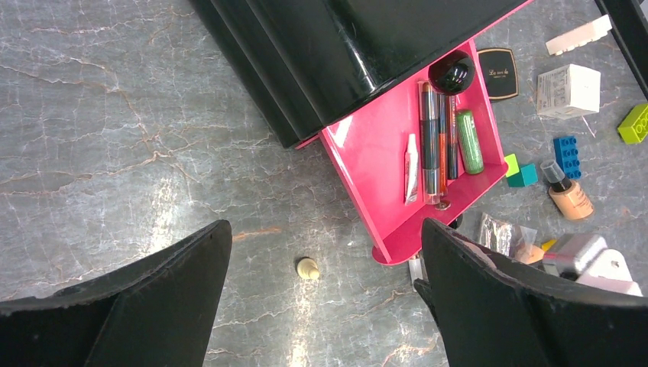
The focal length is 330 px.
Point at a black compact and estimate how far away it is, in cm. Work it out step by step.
Pixel: (498, 69)
Edge pixels: (493, 48), (506, 99)
Span in pixels = sqrt((506 - 493)^2 + (99 - 48)^2) = 53 px
Real span ≈ 6.6 cm
Distance from the camera = focal length * real span / span in pixels = 330 * 6.6 / 53 = 41.1 cm
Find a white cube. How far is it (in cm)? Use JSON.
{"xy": [570, 84], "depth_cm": 42.0}
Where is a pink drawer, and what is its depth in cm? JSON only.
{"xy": [365, 139], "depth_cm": 29.9}
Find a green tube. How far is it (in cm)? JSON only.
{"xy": [468, 141], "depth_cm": 34.0}
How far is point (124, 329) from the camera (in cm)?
7.1
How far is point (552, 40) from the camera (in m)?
0.46
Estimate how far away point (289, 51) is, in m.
0.19
